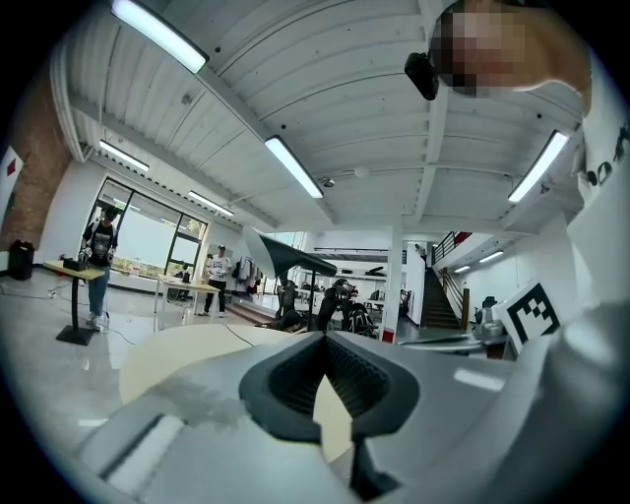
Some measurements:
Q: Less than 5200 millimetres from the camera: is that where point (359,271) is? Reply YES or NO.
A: YES
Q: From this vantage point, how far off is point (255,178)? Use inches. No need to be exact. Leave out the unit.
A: 83
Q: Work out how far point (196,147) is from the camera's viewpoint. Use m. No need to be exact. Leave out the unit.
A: 1.40
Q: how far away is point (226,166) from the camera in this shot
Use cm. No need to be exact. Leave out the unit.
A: 183
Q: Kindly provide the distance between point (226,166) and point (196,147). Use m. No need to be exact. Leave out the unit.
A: 0.53
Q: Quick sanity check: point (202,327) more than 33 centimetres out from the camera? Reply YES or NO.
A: YES
